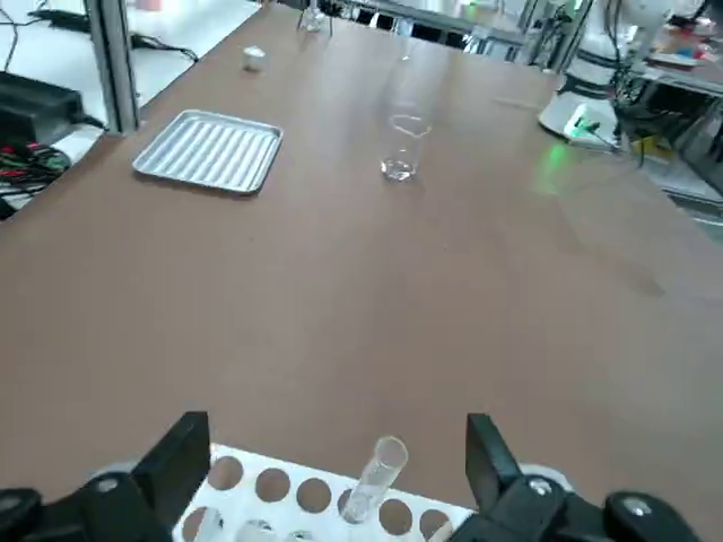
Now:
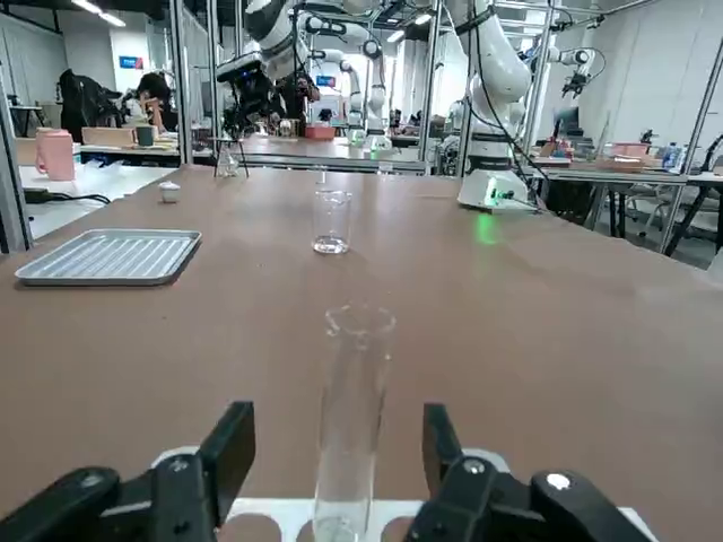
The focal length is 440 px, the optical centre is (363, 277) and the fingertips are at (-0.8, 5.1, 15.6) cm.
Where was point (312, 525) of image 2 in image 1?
[347, 494]
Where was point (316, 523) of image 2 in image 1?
[352, 495]
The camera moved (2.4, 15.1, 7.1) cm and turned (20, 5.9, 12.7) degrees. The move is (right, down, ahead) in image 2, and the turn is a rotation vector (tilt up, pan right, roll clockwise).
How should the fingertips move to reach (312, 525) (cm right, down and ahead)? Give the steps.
Same point in image 1: (347, 494)
Lens distortion: small
Corrected for the turn = (347, 494) rotated by (-20, -5.9, -12.7) degrees = (373, 740)
Disparity in y = 740 - 525 = 215 px
Pixels from centre = 740 - 277 = 463 px
Depth = (focal length × move down - pixels from centre × move ahead) / disparity = (440 × 15.1 - 463 × 7.1) / 215 = (6644 - 3287.3) / 215 = 3356.7 / 215 = 15.6 cm
Right of the camera = (x - centre x) × depth / focal length = (312 - 363) × 15.6 / 440 = -1.8 cm
Down from the camera = (y - centre y) × depth / focal length = (525 - 277) × 15.6 / 440 = 8.8 cm
From the fingertips = (right, down, depth) - fingertips = (-1.8, 8.8, 15.6) - (-0.8, 5.1, 15.6) = (-1.0, 3.7, 0.0) cm
Between the fingers? no
